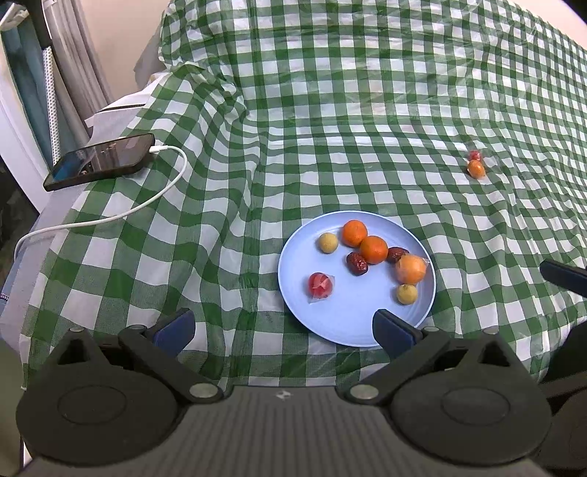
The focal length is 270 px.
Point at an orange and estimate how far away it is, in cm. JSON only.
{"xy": [374, 247], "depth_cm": 33.8}
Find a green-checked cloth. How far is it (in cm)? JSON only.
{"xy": [302, 110], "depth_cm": 58.0}
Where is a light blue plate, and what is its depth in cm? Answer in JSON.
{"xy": [341, 318], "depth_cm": 30.8}
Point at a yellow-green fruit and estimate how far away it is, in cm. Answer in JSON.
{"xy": [327, 242], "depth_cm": 35.8}
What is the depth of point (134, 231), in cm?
24.2
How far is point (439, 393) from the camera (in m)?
0.052
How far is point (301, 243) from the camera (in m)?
0.366
